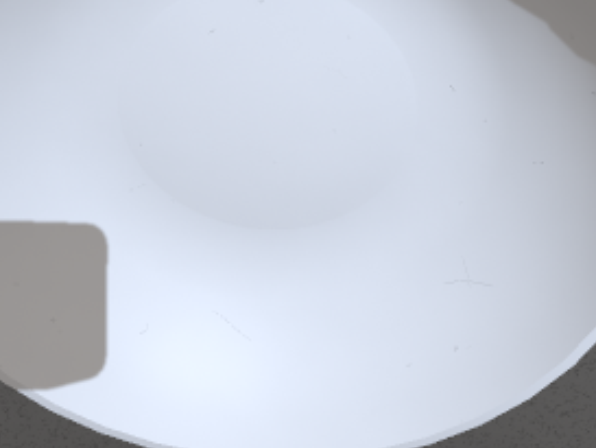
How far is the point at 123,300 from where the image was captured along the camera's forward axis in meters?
0.295

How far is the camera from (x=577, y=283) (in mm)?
262

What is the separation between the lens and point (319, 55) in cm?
25.8

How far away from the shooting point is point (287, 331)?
30.1cm

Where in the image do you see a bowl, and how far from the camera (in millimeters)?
[260, 140], 275 millimeters

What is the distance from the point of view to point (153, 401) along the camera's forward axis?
295mm

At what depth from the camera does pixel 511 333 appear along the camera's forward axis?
27.7cm

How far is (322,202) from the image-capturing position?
0.286 metres
